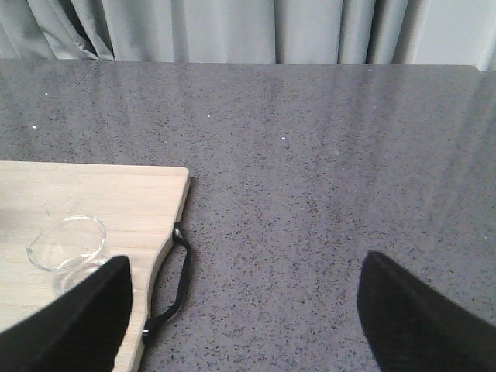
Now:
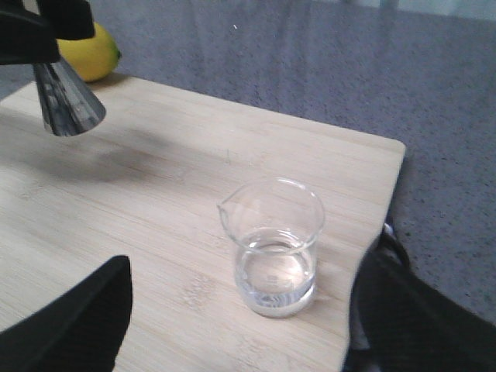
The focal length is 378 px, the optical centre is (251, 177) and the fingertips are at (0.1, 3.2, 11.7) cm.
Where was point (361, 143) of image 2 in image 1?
[157, 175]
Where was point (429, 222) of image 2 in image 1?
[209, 219]
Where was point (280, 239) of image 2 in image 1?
[90, 260]
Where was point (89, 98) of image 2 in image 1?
out of view
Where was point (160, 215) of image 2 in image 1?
out of view
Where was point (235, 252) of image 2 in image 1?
[54, 280]
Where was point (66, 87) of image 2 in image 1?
out of view
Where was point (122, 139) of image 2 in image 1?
out of view
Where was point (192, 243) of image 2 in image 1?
[21, 286]
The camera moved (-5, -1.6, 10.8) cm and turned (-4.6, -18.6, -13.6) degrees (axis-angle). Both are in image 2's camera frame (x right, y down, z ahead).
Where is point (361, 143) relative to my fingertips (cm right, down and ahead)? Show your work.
In image 1: (157, 175)
Lens distortion: small
Corrected for the turn = (157, 175) rotated by (4.6, 18.6, 13.6) degrees = (287, 138)
Parallax in x = 287 − 361 = -74 px
Pixels from centre = 287 − 251 = 36 px
Depth = (focal length × move right − pixels from centre × move ahead) / parallax = (378 × (-5) − 36 × 10.8) / (-74) = (-1890 − 388.8) / (-74) = -2278.8 / (-74) = 30.8 cm
Right of the camera = (x − centre x) × depth / focal length = (361 − 251) × 30.8 / 378 = 9.0 cm
Down from the camera = (y − centre y) × depth / focal length = (143 − 177) × 30.8 / 378 = -2.8 cm
Offset = (right, down, depth) − fingertips = (9.0, -2.8, 30.8) − (0.1, 3.2, 11.7) = (8.9, -6.0, 19.1) cm
Between the fingers? no
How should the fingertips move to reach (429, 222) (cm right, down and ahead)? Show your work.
In image 1: (209, 219)
Lens distortion: small
Corrected for the turn = (209, 219) rotated by (4.6, 18.6, 13.6) degrees = (327, 192)
Parallax in x = 327 − 429 = -102 px
Pixels from centre = 327 − 251 = 76 px
Depth = (focal length × move right − pixels from centre × move ahead) / parallax = (378 × (-5) − 76 × 10.8) / (-102) = (-1890 − 820.8) / (-102) = -2710.8 / (-102) = 26.6 cm
Right of the camera = (x − centre x) × depth / focal length = (429 − 251) × 26.6 / 378 = 12.5 cm
Down from the camera = (y − centre y) × depth / focal length = (222 − 177) × 26.6 / 378 = 3.2 cm
Offset = (right, down, depth) − fingertips = (12.5, 3.2, 26.6) − (0.1, 3.2, 11.7) = (12.4, 0.0, 14.9) cm
Between the fingers? no
